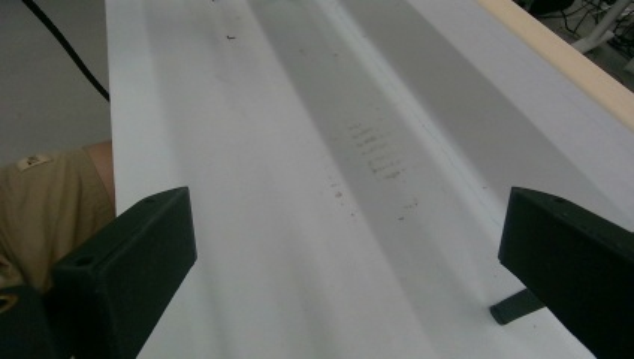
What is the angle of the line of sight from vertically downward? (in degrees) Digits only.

34

